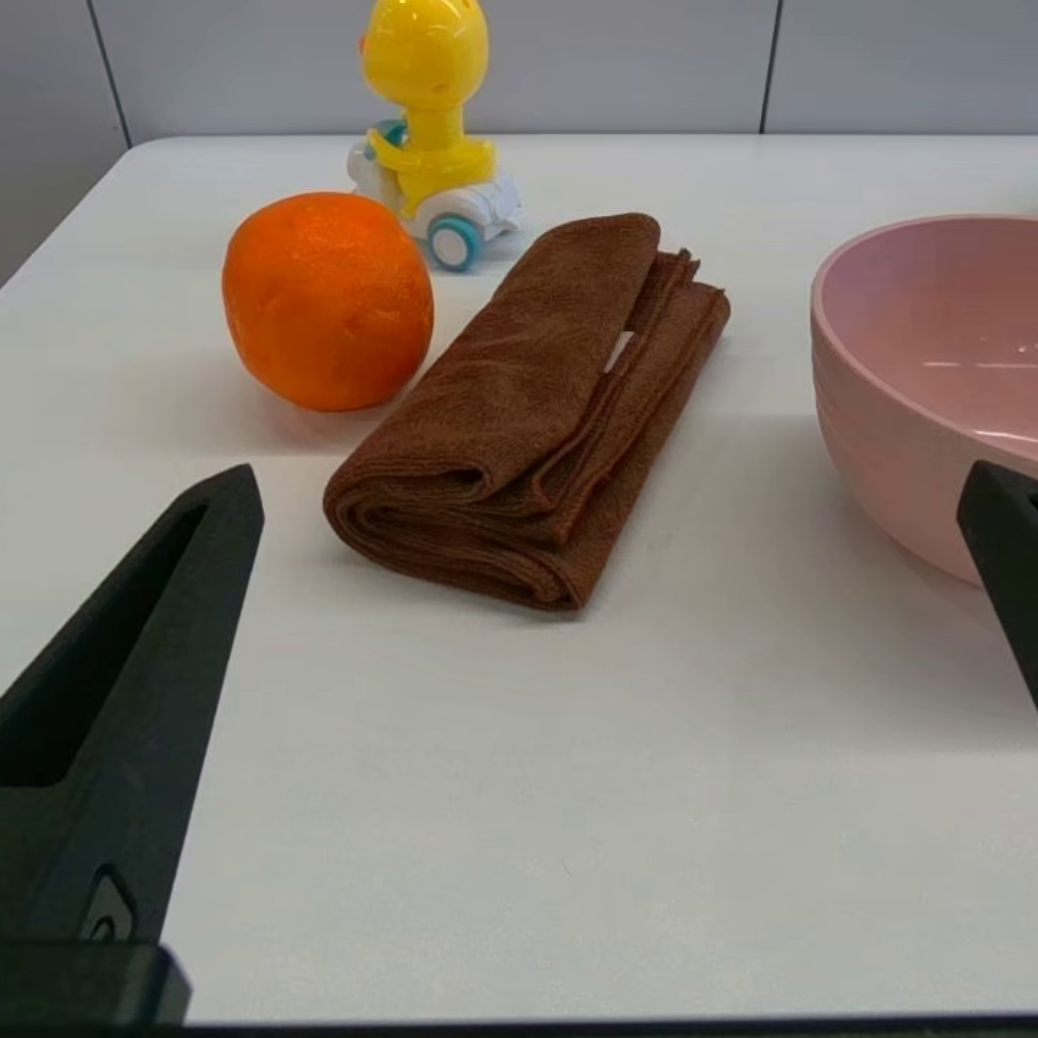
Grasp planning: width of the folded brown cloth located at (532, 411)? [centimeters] 8.3cm
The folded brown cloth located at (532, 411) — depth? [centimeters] 29.6cm
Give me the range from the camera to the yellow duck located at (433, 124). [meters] 0.416m
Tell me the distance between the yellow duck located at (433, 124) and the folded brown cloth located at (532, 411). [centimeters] 19.4cm
